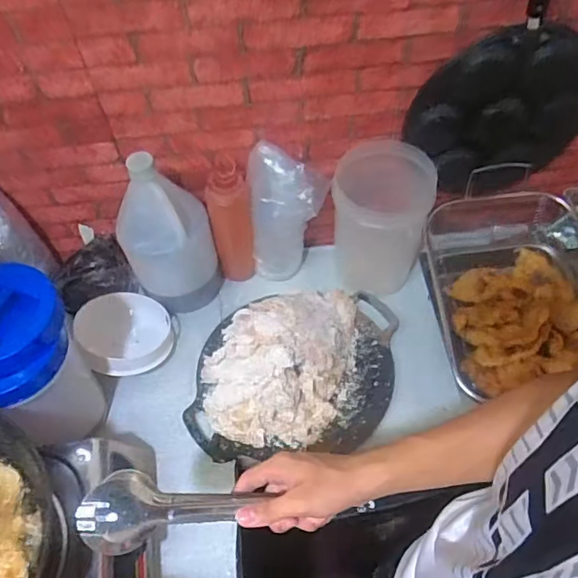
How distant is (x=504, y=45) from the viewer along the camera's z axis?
722mm

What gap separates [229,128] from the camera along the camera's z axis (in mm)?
864

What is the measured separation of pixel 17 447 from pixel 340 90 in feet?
2.18

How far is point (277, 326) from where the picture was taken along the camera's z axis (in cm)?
84.2

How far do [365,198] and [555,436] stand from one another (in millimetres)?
679

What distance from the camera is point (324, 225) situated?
1040 millimetres

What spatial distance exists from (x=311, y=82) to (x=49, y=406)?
1.935ft

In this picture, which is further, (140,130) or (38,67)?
(140,130)

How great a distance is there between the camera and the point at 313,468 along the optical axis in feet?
1.52

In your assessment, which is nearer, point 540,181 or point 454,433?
point 454,433

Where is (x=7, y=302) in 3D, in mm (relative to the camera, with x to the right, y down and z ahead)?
(-368, 23, 700)

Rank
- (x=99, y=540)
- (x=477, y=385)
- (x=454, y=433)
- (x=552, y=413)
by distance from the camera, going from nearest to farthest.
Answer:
1. (x=552, y=413)
2. (x=99, y=540)
3. (x=454, y=433)
4. (x=477, y=385)

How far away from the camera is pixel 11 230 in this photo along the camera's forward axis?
2.930 ft

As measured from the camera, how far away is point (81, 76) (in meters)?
0.77

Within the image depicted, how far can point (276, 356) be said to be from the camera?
2.700 ft

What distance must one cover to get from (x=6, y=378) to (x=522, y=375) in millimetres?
729

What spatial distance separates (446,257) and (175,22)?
54.5 centimetres

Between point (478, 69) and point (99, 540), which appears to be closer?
point (99, 540)

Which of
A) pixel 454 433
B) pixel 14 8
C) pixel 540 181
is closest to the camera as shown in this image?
pixel 454 433

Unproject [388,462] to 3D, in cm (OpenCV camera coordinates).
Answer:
(9.2, 16.2, 46.1)

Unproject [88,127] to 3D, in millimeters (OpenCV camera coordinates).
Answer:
(-299, -234, 837)

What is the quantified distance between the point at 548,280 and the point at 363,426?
39.6 cm

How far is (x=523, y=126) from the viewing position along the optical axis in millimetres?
850
